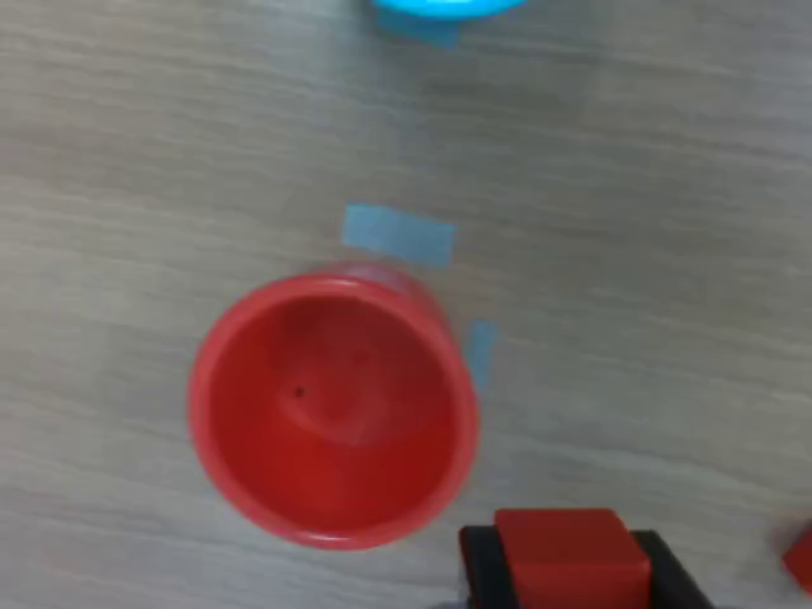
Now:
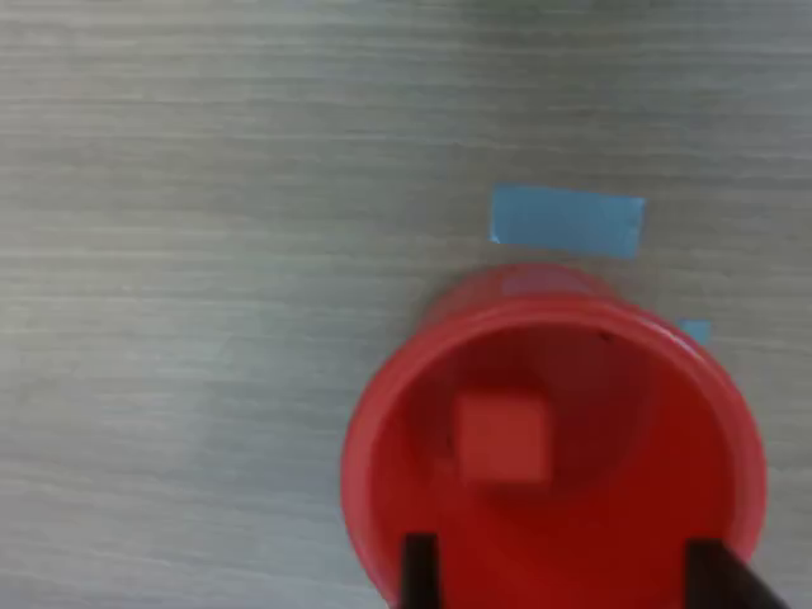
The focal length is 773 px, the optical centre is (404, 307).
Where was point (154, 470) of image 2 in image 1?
[64, 388]
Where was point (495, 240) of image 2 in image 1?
[346, 242]
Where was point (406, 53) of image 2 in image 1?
[290, 95]
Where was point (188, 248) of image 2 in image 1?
[110, 217]
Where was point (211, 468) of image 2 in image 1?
[109, 393]
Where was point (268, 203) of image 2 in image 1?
[175, 191]
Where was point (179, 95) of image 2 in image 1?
[116, 101]
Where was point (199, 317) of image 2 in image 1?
[113, 272]
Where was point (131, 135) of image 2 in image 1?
[76, 125]
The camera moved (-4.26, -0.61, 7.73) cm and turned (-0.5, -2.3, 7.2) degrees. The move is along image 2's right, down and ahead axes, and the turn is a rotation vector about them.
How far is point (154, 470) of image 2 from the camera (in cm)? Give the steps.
Same point in image 1: (64, 388)
Lens distortion: small
Without the rotation = (64, 388) rotated by (0.5, 2.3, -7.2) degrees = (113, 419)
Shift in y = 419 - 470 = -51 px
Pixels from centre = 419 - 307 = 112 px
Depth = (focal length × move down - pixels from centre × move ahead) / shift = (773 × (-0.61) - 112 × 7.73) / (-51) = (-471.53 - 865.76) / (-51) = -1337.29 / (-51) = 26.2 cm
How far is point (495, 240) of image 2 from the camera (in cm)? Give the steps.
Same point in image 1: (346, 242)
Lens distortion: small
Without the rotation = (346, 242) rotated by (0.5, 2.3, -7.2) degrees = (369, 241)
Shift in x = 369 - 495 = -126 px
Pixels from centre = 369 - 404 = -35 px
Depth = (focal length × move right - pixels from centre × move ahead) / shift = (773 × (-4.26) - (-35) × 7.73) / (-126) = (-3292.98 - (-270.55)) / (-126) = -3022.43 / (-126) = 24.0 cm
